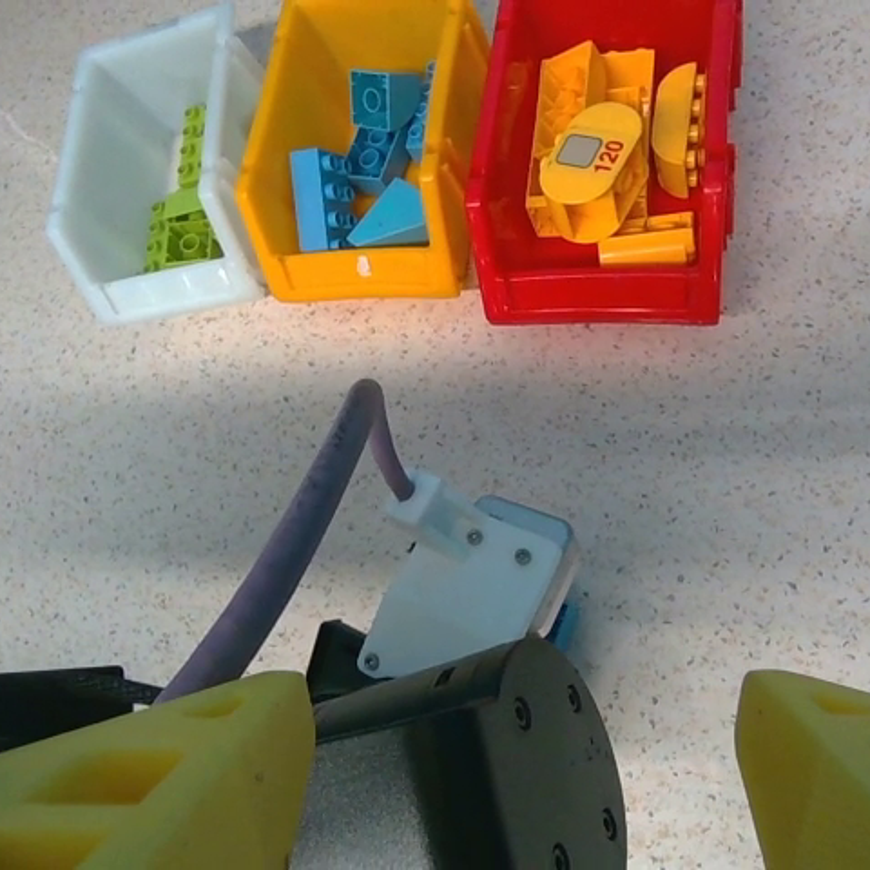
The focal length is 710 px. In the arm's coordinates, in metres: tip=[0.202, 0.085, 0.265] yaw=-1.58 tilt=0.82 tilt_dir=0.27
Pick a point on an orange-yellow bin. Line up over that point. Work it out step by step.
Orange-yellow bin: pixel (274, 182)
Spot straight below the gripper: (678, 684)
Offset right in the image: about -0.201 m
Offset up in the image: about 0.274 m
Image right, in the arm's axes = (cos(yaw), sin(yaw)) = (cos(-1.58), sin(-1.58)) = (-0.009, -1.000)
Image up, in the arm's axes = (-sin(yaw), cos(yaw)) = (1.000, -0.009)
Move = offset right * image right + offset up * image up = -0.201 * (-0.009, -1.000) + 0.274 * (1.000, -0.009) = (0.276, 0.199) m
New position = tip + move = (0.202, 0.085) + (0.276, 0.199) = (0.478, 0.284) m
Distance to move = sqrt(0.276^2 + 0.199^2) = 0.340 m
Lined up before the move (within 0.02 m)? 0.340 >= 0.02, so no
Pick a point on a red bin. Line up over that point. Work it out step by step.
Red bin: pixel (727, 164)
Spot straight below the gripper: (678, 684)
Offset right in the image: about 0.045 m
Offset up in the image: about 0.218 m
Image right, in the arm's axes = (cos(yaw), sin(yaw)) = (cos(-1.58), sin(-1.58)) = (-0.009, -1.000)
Image up, in the arm's axes = (-sin(yaw), cos(yaw)) = (1.000, -0.009)
Move = offset right * image right + offset up * image up = 0.045 * (-0.009, -1.000) + 0.218 * (1.000, -0.009) = (0.218, -0.047) m
New position = tip + move = (0.202, 0.085) + (0.218, -0.047) = (0.420, 0.038) m
Distance to move = sqrt(0.218^2 + (-0.047)^2) = 0.223 m
Lined up before the move (within 0.02 m)? 0.223 >= 0.02, so no
